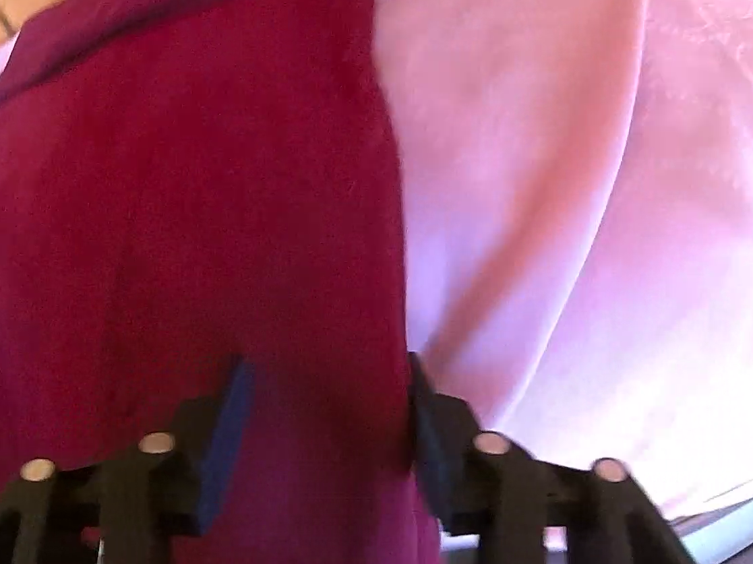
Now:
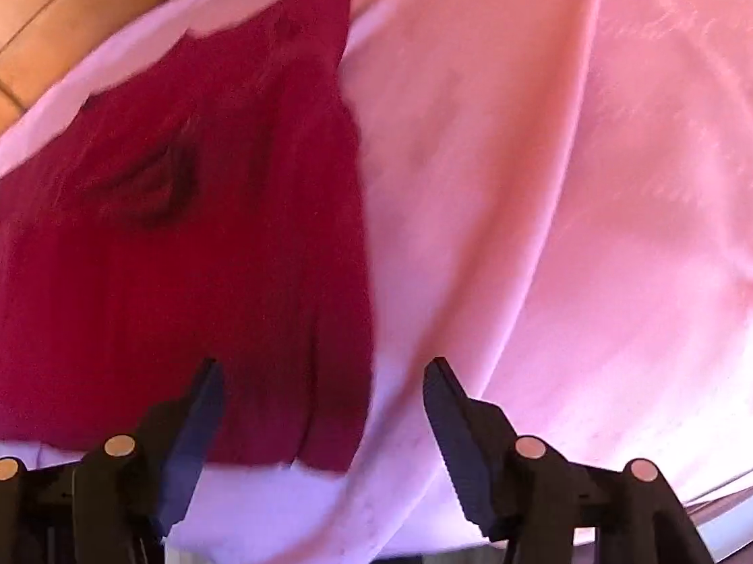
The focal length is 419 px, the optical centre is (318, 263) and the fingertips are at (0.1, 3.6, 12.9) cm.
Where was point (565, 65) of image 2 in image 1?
[616, 40]
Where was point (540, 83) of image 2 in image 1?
[597, 48]
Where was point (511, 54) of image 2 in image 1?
[561, 20]
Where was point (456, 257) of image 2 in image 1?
[515, 203]
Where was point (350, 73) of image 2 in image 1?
[389, 10]
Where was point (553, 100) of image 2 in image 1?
[608, 65]
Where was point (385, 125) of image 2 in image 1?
[431, 61]
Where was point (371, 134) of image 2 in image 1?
[414, 66]
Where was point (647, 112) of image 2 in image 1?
[695, 99]
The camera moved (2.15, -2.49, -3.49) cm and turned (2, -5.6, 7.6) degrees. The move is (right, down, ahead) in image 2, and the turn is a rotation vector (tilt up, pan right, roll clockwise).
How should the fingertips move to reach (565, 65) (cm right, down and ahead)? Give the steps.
Same point in image 1: (616, 40)
Lens distortion: too large to triangulate
Depth ≈ 17.8 cm
Right of the camera ≈ 13.3 cm
Down from the camera ≈ -10.7 cm
From the fingertips = (right, down, depth) − fingertips = (13.3, -10.7, 17.8) − (0.1, 3.6, 12.9) = (13.2, -14.3, 4.9) cm
Between the fingers? no
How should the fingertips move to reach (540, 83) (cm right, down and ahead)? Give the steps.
Same point in image 1: (597, 48)
Lens distortion: too large to triangulate
Depth ≈ 17.8 cm
Right of the camera ≈ 11.4 cm
Down from the camera ≈ -9.3 cm
From the fingertips = (right, down, depth) − fingertips = (11.4, -9.3, 17.8) − (0.1, 3.6, 12.9) = (11.3, -12.9, 4.9) cm
Between the fingers? no
